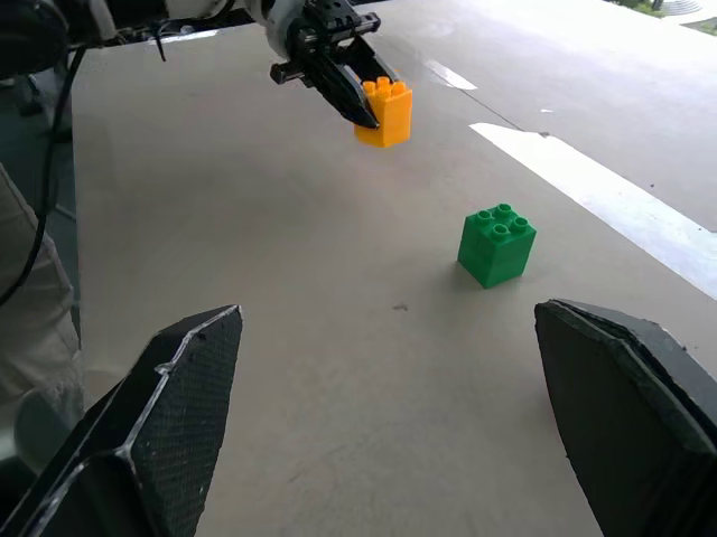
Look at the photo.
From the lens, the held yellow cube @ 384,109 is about 33 cm away.
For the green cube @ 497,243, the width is 5 cm.
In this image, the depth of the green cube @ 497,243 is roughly 25 cm.
